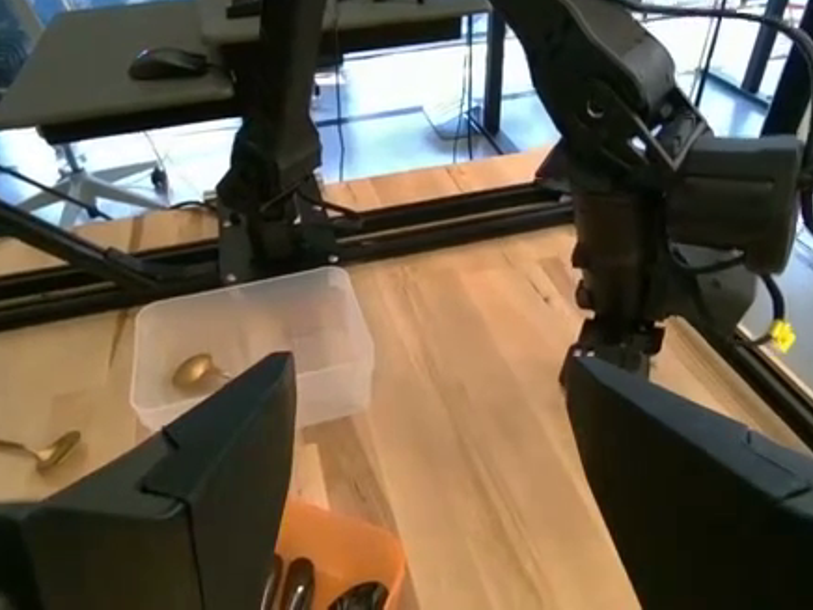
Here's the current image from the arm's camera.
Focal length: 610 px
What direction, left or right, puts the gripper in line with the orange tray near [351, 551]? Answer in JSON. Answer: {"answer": "left"}
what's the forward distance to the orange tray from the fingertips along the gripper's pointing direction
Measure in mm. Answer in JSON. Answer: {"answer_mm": 195}
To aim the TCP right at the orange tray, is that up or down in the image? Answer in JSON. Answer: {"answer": "down"}
